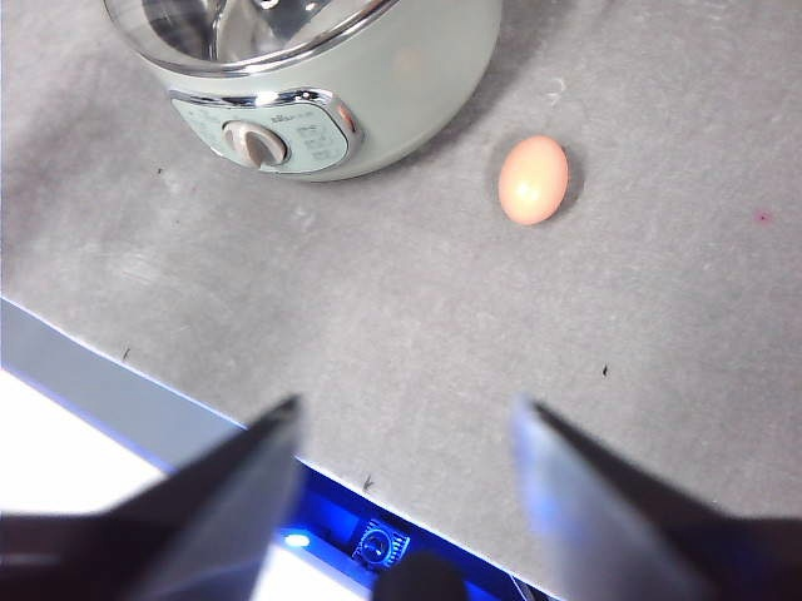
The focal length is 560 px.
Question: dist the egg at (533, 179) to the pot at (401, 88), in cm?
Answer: around 9.8 cm

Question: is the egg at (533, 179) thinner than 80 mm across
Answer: yes

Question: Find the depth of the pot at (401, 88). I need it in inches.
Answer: around 13.4 in

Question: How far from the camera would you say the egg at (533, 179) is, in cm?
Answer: around 35.0 cm

